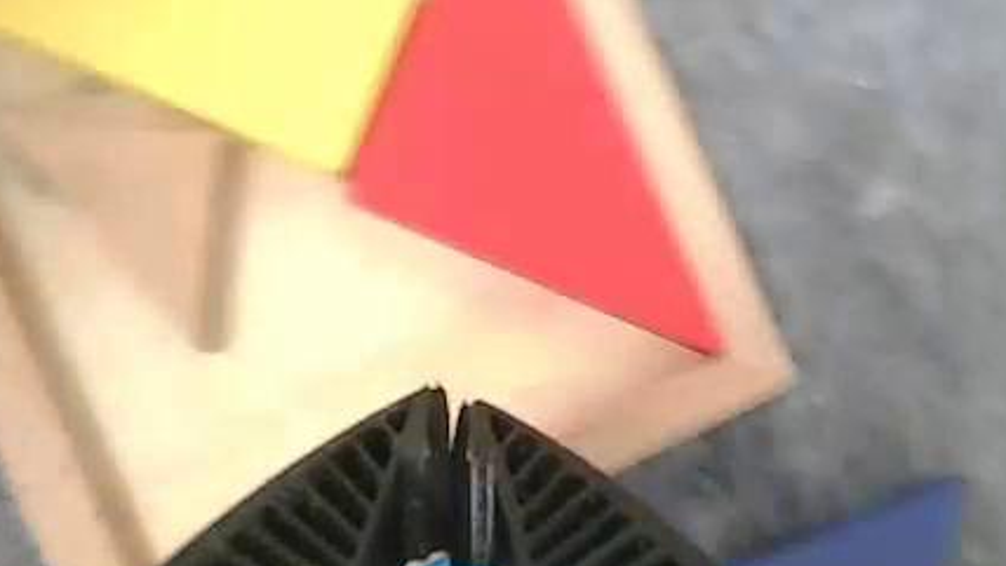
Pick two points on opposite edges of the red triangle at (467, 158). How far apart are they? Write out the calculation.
Real span ≈ 4.6 cm
Endpoints: (365, 205), (607, 95)
Span in the image = √((607 − 365)² + (205 − 95)²) = 266 px
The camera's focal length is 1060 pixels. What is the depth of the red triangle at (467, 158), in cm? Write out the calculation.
Depth = focal length × real span / span in the image = 1060 × 4.6 / 266 = 18.3 cm
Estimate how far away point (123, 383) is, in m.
0.169
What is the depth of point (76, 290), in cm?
16.8
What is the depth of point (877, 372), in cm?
20.1
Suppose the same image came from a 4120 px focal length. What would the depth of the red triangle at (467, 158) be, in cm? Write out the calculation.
Depth = focal length × real span / span in the image = 4120 × 4.6 / 266 = 71.2 cm
